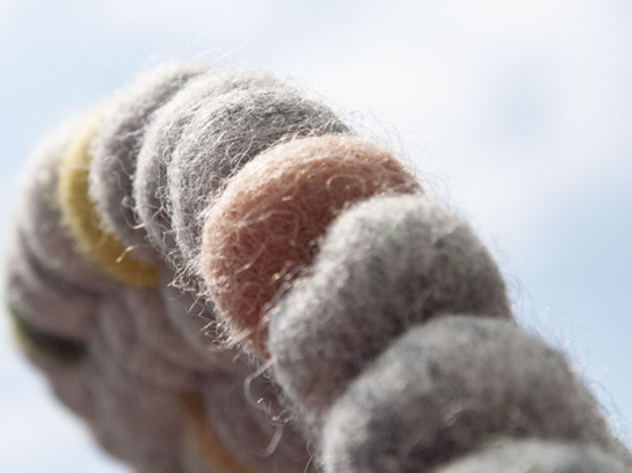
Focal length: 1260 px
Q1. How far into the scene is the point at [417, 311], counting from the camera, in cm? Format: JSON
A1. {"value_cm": 10.8}

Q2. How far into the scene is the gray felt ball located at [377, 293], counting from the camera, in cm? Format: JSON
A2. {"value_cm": 10.8}

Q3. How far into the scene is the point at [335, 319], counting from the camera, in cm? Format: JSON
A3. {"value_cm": 10.8}

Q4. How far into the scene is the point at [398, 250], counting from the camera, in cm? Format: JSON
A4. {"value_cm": 10.9}

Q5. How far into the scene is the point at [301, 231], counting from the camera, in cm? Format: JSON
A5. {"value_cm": 12.0}

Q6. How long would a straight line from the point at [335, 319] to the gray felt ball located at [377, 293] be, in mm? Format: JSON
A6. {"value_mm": 4}

